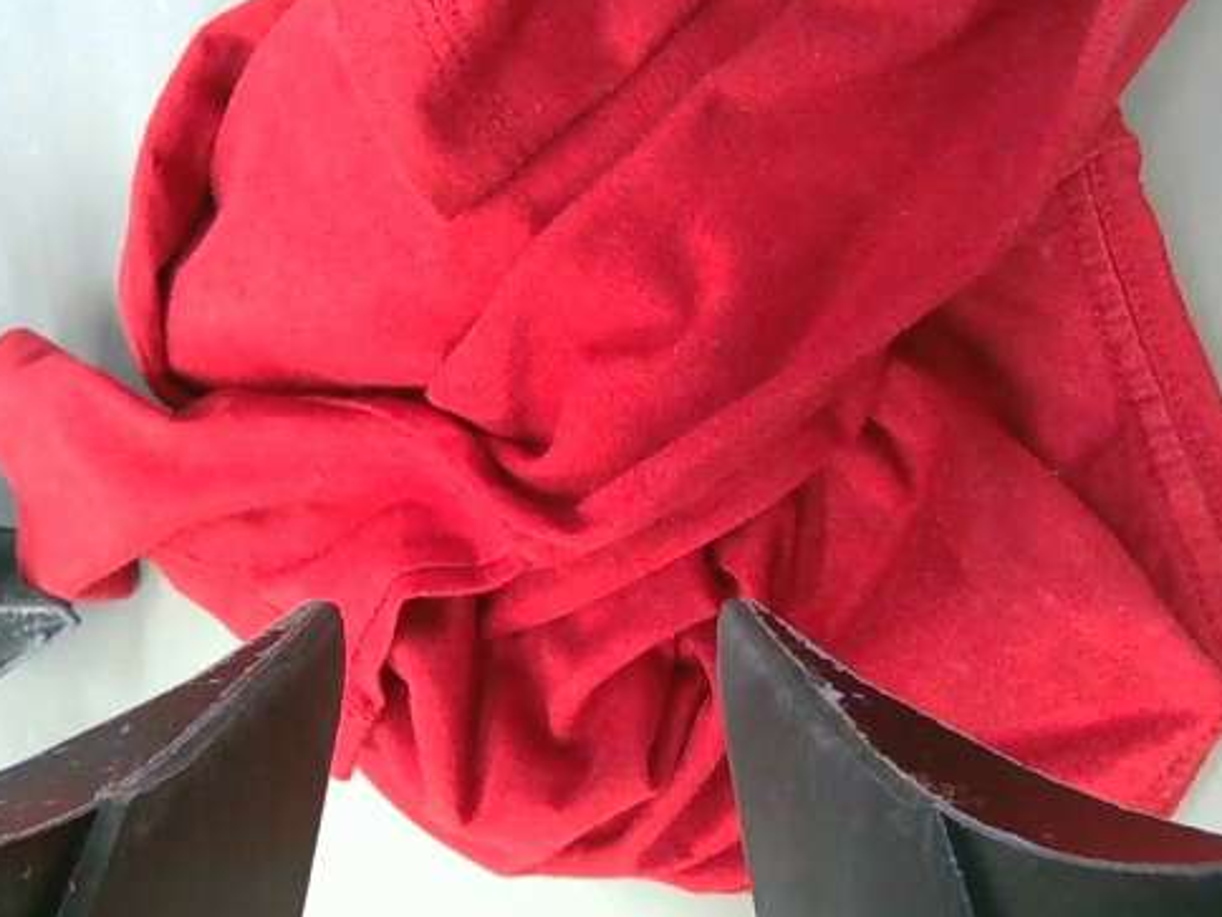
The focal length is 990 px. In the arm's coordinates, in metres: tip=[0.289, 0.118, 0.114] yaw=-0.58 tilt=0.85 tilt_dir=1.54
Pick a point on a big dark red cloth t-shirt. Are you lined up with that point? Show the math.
Big dark red cloth t-shirt: at (657, 248)
Where the gripper would land if lowered straight down: (702, 532)
Error right in the picture ≈ -0.006 m
Error up in the picture ≈ 0.058 m
Picture right, in the arm's axes = (cos(yaw), sin(yaw)) = (cos(-0.58), sin(-0.58)) = (0.836, -0.548)
Picture up, in the arm's axes = (-sin(yaw), cos(yaw)) = (0.548, 0.836)
Move = error right · picture right + error up · picture up = -0.006 · (0.836, -0.548) + 0.058 · (0.548, 0.836) = (0.027, 0.052) m
New position = tip + move = (0.289, 0.118) + (0.027, 0.052) = (0.316, 0.170) m
Distance to move = √(0.027² + 0.052²) = 0.059 m
Lined up (within 0.02 m)? 0.059 ≥ 0.02, so no
